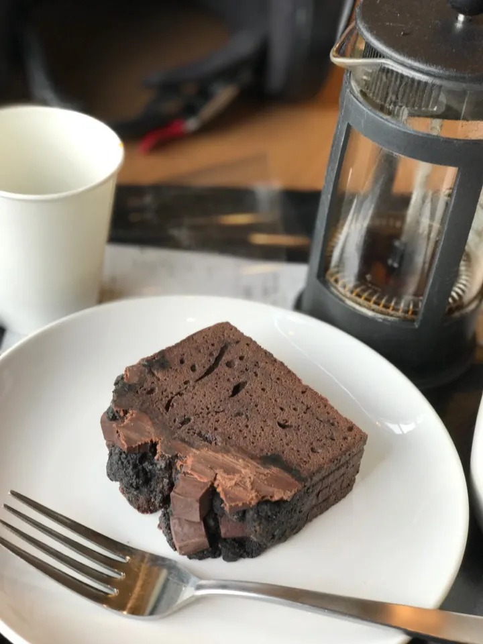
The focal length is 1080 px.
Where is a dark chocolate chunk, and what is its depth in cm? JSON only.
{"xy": [190, 498], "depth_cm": 37.5}
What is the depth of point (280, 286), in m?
0.51
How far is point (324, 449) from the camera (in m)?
0.40
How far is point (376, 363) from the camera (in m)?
0.45
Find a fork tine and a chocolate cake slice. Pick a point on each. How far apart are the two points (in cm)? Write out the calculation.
Fork tine: pixel (77, 527), depth ≈ 38.6 cm
Chocolate cake slice: pixel (226, 445), depth ≈ 39.3 cm
Offset in the image plane ≈ 6.0 cm
Depth offset = 39.3 − 38.6 = 0.7 cm
Distance = √(offset in the image plane² + depth offset²) = √(6.0² + 0.7²) = 6.0 cm
